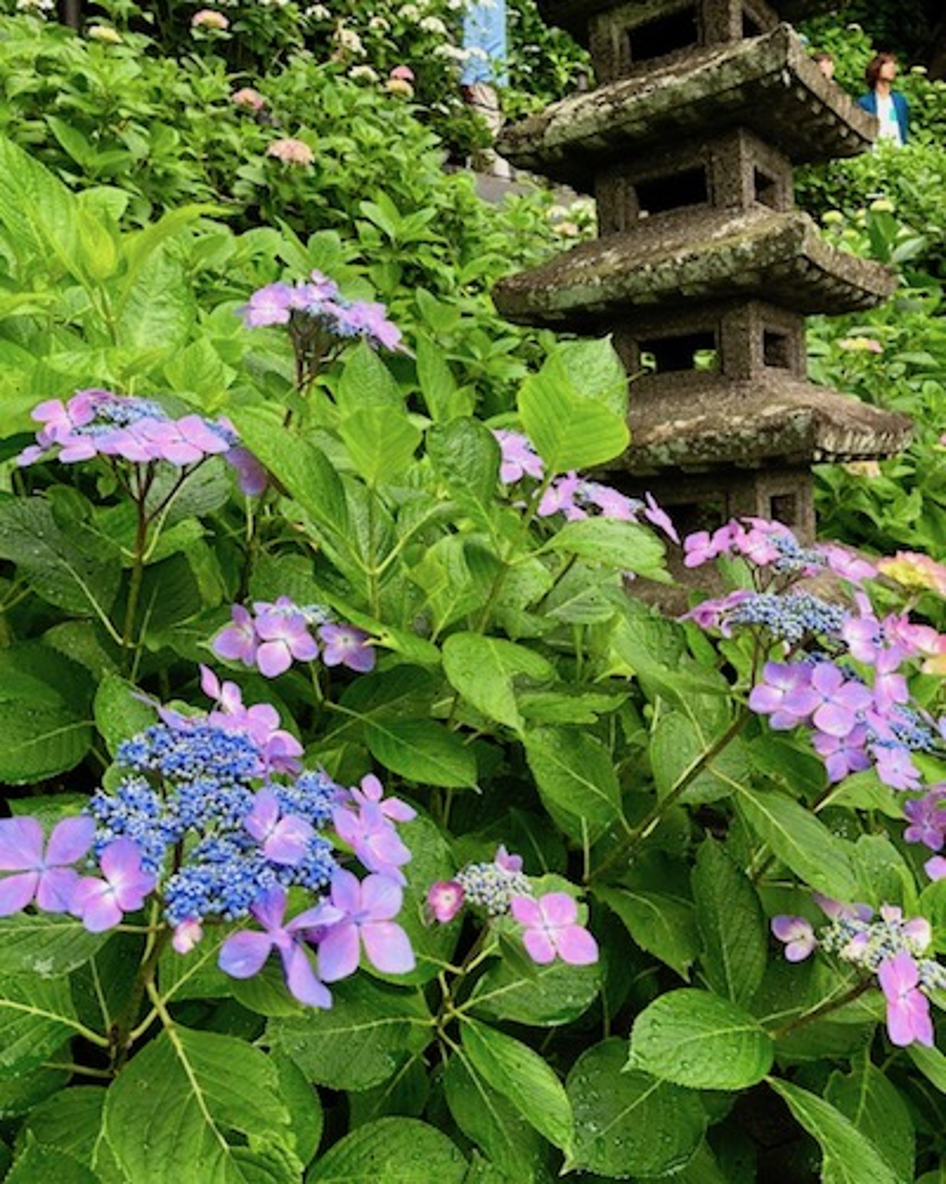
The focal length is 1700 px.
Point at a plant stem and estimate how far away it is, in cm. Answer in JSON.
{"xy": [672, 795], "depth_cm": 120.2}
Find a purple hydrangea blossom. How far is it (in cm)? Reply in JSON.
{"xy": [363, 927], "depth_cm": 91.9}
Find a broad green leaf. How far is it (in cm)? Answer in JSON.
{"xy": [355, 1033], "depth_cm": 106.4}
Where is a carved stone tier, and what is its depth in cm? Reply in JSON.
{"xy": [691, 270], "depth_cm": 223.1}
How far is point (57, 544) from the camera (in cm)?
122.2
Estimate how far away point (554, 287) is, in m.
2.38
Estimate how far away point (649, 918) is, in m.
1.21
